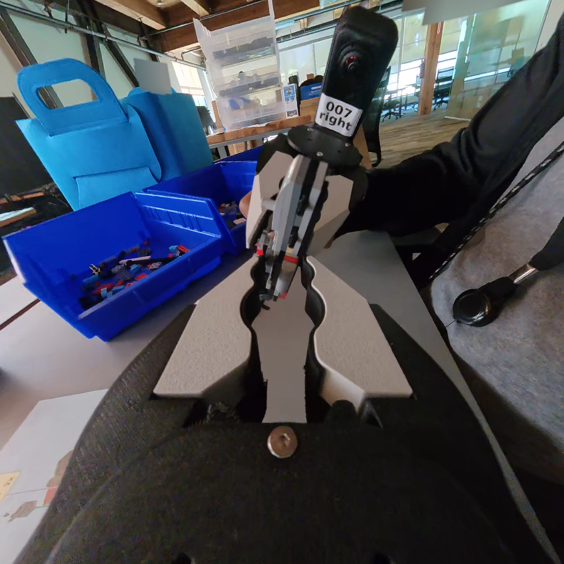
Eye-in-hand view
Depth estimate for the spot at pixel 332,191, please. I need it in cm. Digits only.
18.9
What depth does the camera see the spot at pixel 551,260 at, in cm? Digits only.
15.6
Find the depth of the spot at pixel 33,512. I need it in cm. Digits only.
15.9
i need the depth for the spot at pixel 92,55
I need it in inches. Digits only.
178.2
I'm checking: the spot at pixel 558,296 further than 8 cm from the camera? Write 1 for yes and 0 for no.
1
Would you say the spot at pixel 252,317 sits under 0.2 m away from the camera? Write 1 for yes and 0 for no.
1
